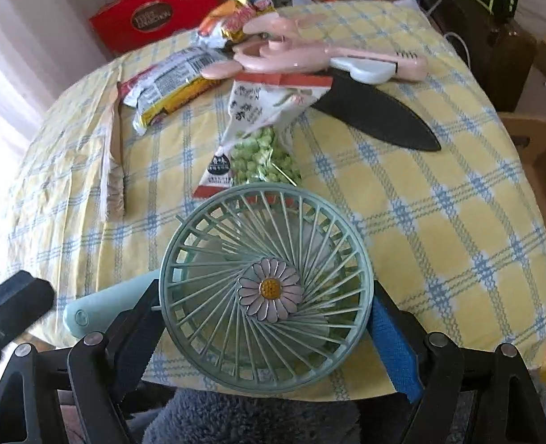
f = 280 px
### How far into the scene is the black sheath at [380, 113], counting from the camera? (Unit: centimeters) Roughly is fine. Return JSON.
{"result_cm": 16}

### The pale green handheld fan at [268, 305] is it farther from camera than the pea snack bag at [259, 135]? Return JSON.
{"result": false}

### What's nearer the camera in this picture, the spot at [142, 190] or the spot at [122, 91]? Return JSON.
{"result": "spot at [142, 190]"}

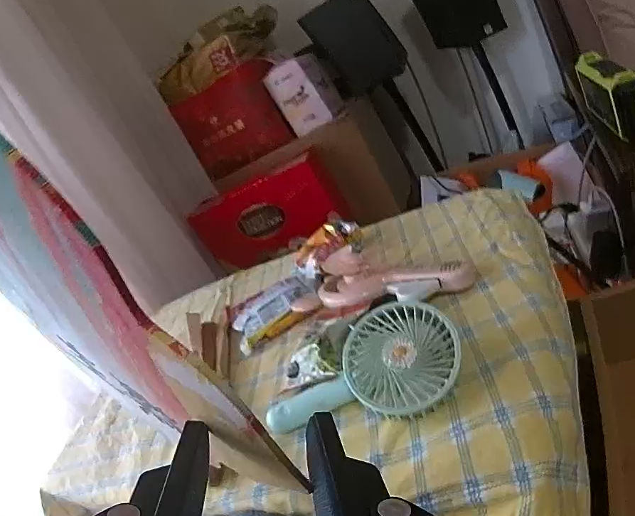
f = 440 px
### How far into the scene is the spot at [419, 240], counting from the camera? (Unit: centimeters) Roughly is fine. Return JSON.
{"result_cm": 48}

### The spot at [2, 67] is it farther from camera than the desk at [481, 472]? Return JSON.
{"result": true}

### What's nearer the camera in this picture, the spot at [369, 380] or the spot at [212, 11]? Return JSON.
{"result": "spot at [369, 380]"}

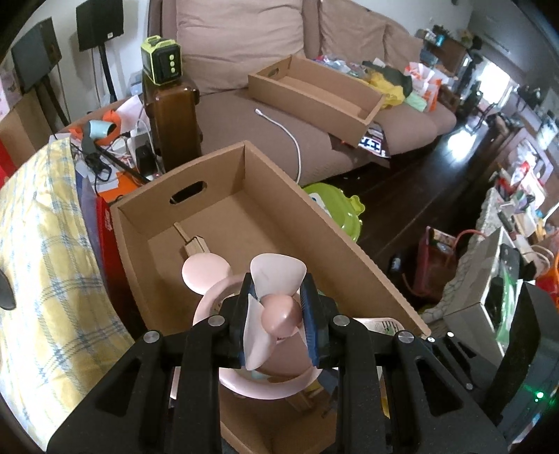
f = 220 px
### How far into the scene is the open cardboard box at [265, 182], counting from the camera? (Unit: centimeters) Roughly is fine. Return JSON.
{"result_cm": 33}

### The brown sofa at [244, 42] is it farther from camera than the spot at [425, 178]? Return JSON.
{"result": false}

### What's nearer the camera in this picture, the spot at [326, 210] or the spot at [194, 211]? Return JSON.
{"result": "spot at [194, 211]"}

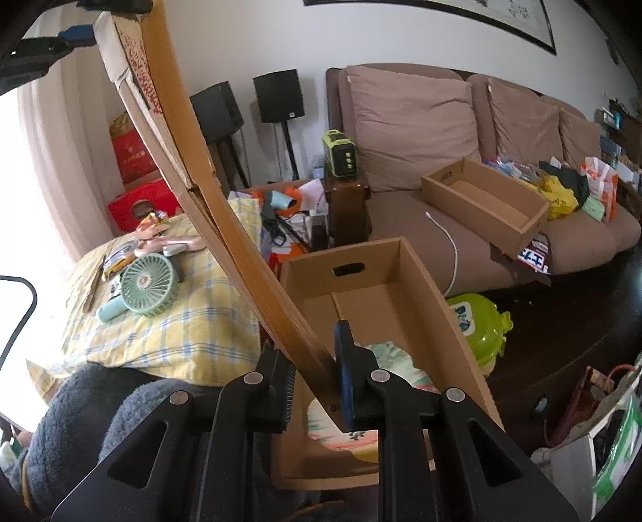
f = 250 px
### How far into the scene is the spot at [133, 208], counting from the camera? (Unit: centimeters) Roughly is fine. Return JSON.
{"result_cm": 72}

### The spot at [185, 310] is it farther from camera than the open box at [437, 313]? Return JSON.
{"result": false}

### What's nearer the camera in this picture, the spot at [388, 288] or the spot at [502, 155]? Return JSON.
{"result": "spot at [388, 288]"}

